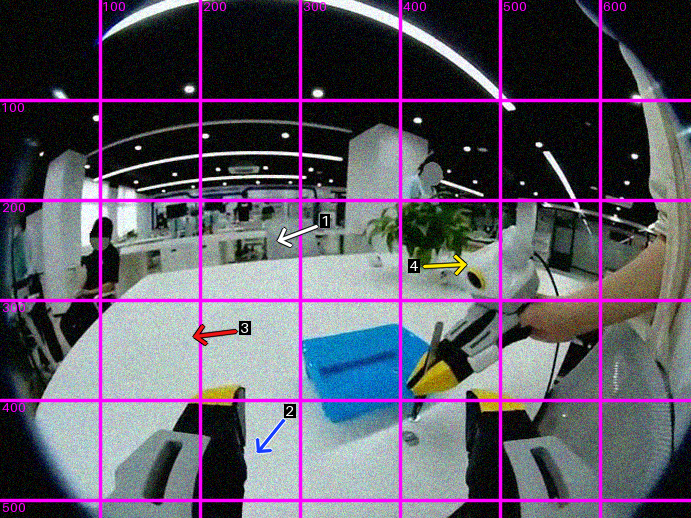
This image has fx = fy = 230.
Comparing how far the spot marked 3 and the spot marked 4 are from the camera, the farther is the spot marked 3.
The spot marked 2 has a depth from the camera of 17.1 cm.
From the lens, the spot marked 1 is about 169.3 cm away.
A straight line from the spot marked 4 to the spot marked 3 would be 48.4 cm long.
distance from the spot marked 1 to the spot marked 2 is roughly 168.3 cm
